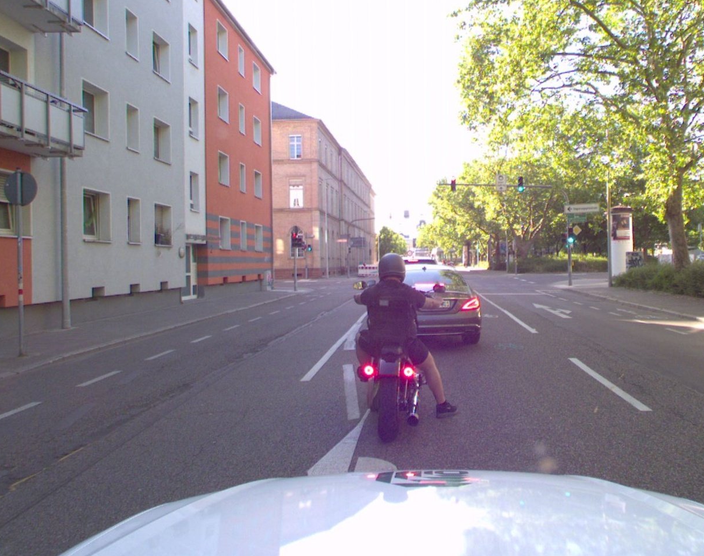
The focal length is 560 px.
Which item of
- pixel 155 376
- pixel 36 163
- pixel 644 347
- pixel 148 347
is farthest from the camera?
pixel 36 163

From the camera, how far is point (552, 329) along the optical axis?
37.7 ft

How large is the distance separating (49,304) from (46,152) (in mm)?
3553

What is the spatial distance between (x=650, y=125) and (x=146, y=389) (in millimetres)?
15264

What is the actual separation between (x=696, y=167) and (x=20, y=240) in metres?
21.9

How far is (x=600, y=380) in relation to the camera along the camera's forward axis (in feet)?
22.1

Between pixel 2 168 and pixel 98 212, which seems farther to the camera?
pixel 98 212

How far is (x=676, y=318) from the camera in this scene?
13571mm

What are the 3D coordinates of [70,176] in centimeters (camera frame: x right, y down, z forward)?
(-671, -246, 1450)

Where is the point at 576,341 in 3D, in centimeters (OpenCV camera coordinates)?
(408, 113, 979)

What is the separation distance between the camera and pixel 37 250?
1341 centimetres

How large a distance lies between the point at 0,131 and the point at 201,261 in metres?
12.5

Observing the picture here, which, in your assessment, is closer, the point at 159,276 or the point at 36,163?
the point at 36,163

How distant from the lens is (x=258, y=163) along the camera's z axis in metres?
29.9

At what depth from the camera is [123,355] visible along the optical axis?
34.9 feet

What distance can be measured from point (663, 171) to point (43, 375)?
18.9 m

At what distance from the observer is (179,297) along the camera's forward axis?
20951 millimetres

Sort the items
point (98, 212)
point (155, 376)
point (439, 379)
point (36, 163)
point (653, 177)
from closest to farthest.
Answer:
point (439, 379) → point (155, 376) → point (36, 163) → point (98, 212) → point (653, 177)

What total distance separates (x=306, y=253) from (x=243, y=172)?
21.7 m

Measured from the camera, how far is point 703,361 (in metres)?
7.85

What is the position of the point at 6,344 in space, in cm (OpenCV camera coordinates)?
(-656, 124, 1181)

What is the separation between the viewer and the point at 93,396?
733 centimetres

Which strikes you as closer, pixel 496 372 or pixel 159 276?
pixel 496 372
